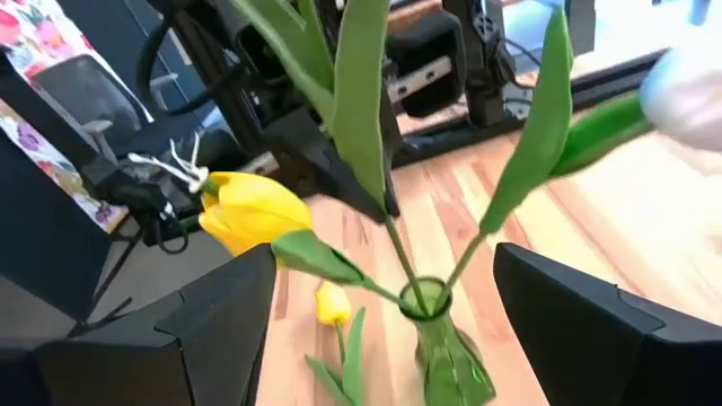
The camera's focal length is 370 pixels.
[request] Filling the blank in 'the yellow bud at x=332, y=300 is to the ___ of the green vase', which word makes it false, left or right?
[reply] Right
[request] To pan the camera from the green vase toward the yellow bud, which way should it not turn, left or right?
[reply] Right
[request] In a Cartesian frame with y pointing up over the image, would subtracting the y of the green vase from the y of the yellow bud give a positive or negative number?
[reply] Positive
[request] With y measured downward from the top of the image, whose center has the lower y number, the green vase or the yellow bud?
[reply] The yellow bud
